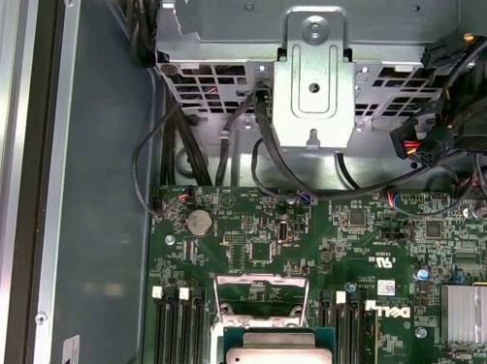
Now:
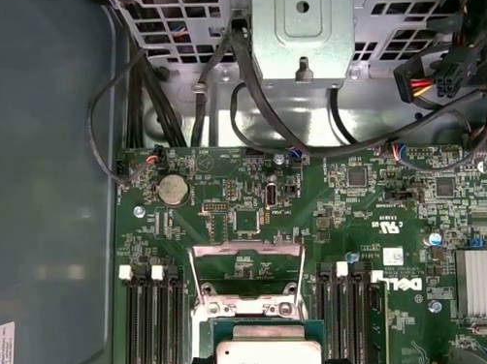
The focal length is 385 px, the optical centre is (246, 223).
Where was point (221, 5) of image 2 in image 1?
[248, 77]
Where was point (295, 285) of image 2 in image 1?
[300, 308]
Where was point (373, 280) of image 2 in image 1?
[367, 308]
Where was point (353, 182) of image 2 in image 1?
[354, 222]
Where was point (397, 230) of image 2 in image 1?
[390, 265]
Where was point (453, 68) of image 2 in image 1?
[433, 145]
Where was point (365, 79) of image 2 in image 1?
[368, 131]
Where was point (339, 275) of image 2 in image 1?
[338, 302]
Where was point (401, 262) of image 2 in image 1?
[392, 293]
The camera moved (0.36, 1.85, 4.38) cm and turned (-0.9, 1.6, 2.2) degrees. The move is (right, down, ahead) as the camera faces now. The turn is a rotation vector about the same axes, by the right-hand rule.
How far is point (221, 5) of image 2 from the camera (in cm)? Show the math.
Same point in image 1: (248, 77)
Lens distortion: small
Without the rotation = (248, 77) rotated by (0.9, -1.6, -2.2) degrees = (231, 70)
Disparity in y = 70 − 5 = 65 px
Pixels from centre = 70 − 223 = -153 px
Depth = (focal length × move down − pixels from centre × move ahead) / disparity = (385 × 1.85 − (-153) × 4.38) / 65 = (712.25 − (-670.14)) / 65 = 1382.39 / 65 = 21.3 cm
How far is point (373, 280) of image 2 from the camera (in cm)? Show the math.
Same point in image 1: (367, 308)
Lens distortion: small
Without the rotation = (367, 308) rotated by (0.9, -1.6, -2.2) degrees = (358, 297)
Disparity in y = 297 − 280 = 17 px
Pixels from centre = 297 − 223 = 74 px
Depth = (focal length × move down − pixels from centre × move ahead) / disparity = (385 × 1.85 − 74 × 4.38) / 17 = (712.25 − 324.12) / 17 = 388.13 / 17 = 22.8 cm
